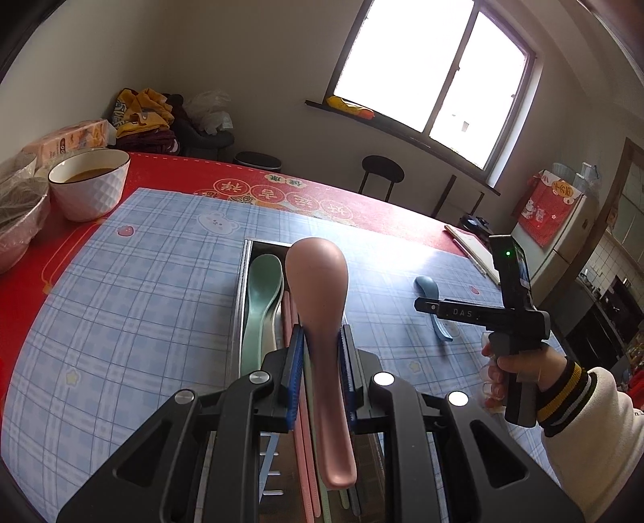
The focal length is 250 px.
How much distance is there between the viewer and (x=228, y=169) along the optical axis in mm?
504

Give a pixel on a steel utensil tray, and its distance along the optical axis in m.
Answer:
(242,305), 0.187 m

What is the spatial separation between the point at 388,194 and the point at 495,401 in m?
1.24

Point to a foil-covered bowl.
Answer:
(15, 217)

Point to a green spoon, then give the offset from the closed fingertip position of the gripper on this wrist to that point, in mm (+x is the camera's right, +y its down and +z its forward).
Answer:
(260, 294), offset (-57, -9, 103)

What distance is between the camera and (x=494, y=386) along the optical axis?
20.2 cm

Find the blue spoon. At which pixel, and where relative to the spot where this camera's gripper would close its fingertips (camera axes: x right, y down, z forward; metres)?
(430, 287), offset (0.169, -0.004, 0.222)

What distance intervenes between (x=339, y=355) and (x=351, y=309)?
0.562 feet

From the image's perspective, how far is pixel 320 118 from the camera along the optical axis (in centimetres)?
108.9

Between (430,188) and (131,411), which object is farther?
(430,188)

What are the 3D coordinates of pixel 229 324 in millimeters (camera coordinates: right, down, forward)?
(-83, 53, 214)

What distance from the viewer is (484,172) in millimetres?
1513

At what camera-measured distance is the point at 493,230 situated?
1712mm

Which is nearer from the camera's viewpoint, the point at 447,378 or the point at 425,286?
the point at 447,378

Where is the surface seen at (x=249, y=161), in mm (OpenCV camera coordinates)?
(-314, -469, 1001)

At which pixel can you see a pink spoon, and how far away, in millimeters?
(318,281), 121 millimeters

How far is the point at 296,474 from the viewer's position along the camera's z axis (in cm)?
12.9

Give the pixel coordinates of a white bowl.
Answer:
[91,183]

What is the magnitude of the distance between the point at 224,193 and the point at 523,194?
2.25m

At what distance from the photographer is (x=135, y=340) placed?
16.1 cm

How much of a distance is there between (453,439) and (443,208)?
1754mm

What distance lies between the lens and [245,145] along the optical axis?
110.4 cm

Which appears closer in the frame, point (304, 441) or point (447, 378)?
point (304, 441)
